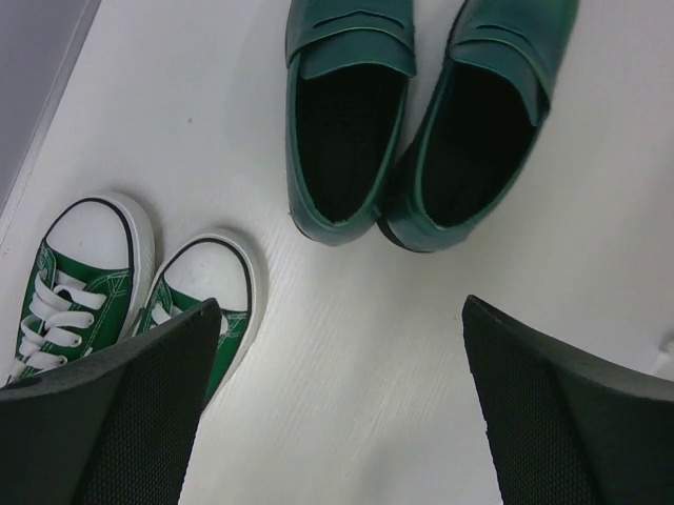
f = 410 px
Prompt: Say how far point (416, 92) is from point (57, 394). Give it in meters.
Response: 0.360 meters

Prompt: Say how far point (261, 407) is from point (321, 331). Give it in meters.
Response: 0.090 meters

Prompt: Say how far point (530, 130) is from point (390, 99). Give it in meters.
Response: 0.106 meters

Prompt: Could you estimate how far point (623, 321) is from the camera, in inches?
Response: 15.4 inches

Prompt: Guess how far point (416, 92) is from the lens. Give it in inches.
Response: 14.4 inches

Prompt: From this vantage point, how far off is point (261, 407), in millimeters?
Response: 378 millimeters

